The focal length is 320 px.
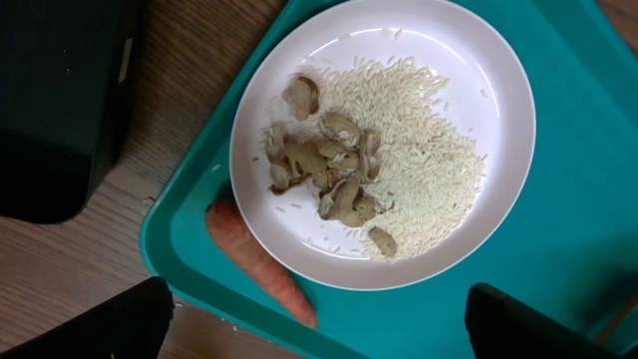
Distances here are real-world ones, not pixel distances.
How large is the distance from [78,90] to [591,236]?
379mm

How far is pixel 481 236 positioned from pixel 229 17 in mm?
212

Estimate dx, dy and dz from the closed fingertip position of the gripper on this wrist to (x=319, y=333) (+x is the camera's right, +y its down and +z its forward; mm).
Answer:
(0, 95, 176)

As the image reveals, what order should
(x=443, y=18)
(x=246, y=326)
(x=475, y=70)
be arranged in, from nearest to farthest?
1. (x=443, y=18)
2. (x=475, y=70)
3. (x=246, y=326)

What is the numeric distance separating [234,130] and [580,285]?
1.035ft

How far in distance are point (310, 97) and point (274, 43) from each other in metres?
0.034

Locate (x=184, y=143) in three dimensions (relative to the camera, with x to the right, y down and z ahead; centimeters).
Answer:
(-8.5, -2.3, 20.2)

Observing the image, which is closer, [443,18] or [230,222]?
[443,18]

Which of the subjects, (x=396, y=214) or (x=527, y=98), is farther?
(x=396, y=214)

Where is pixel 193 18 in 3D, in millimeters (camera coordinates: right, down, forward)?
(-70, -89, 177)

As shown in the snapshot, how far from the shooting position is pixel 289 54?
0.573 ft

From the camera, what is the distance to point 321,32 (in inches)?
6.82

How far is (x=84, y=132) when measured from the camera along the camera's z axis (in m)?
0.193

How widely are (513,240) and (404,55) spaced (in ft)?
0.563

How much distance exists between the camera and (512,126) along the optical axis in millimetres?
202

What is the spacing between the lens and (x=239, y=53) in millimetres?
186

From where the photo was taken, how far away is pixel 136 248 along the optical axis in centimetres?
22.7

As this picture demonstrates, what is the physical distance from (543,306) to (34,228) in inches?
15.91

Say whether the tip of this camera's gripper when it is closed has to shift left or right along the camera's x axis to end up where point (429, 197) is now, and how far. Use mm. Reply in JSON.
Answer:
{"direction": "right", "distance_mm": 73}

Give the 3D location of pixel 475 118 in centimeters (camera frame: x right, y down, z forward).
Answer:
(9.9, -4.0, 20.7)

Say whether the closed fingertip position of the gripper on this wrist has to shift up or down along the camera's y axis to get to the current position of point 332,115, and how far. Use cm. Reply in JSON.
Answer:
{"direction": "up", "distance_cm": 7.2}

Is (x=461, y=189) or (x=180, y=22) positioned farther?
(x=461, y=189)

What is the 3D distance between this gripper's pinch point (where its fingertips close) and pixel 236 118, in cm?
11.6

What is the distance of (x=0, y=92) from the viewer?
18.1 cm

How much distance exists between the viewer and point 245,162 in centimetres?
19.6

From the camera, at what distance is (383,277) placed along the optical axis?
0.767 ft

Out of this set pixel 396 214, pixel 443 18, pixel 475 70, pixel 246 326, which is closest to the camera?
pixel 443 18
